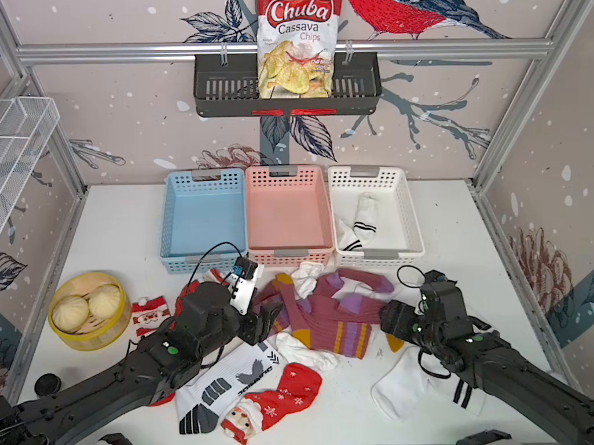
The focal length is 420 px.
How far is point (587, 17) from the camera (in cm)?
87.1
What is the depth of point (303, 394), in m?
0.832
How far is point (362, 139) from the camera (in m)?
1.192
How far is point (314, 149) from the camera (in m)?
1.212
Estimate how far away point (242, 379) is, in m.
0.843
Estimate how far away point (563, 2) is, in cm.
88.3
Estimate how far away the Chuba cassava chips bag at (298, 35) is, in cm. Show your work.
Real size ≈ 16.7 cm
Opposite edges: (257, 35), (338, 35)
Size in pixels = 338 - 257 = 81 px
Distance from the camera = focal length * real size / size in pixels = 420 * 16.7 / 81 = 86.6 cm
